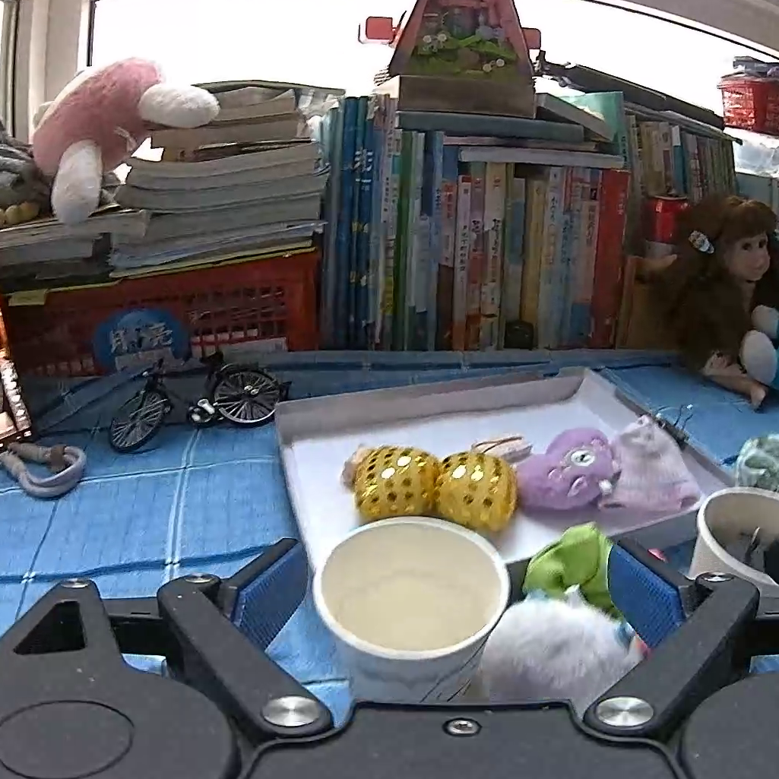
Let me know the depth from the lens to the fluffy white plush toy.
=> ~0.230 m.
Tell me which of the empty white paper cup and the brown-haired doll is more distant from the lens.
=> The brown-haired doll.
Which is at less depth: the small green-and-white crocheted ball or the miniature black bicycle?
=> The small green-and-white crocheted ball.
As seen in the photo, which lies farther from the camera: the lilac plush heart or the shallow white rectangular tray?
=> The shallow white rectangular tray.
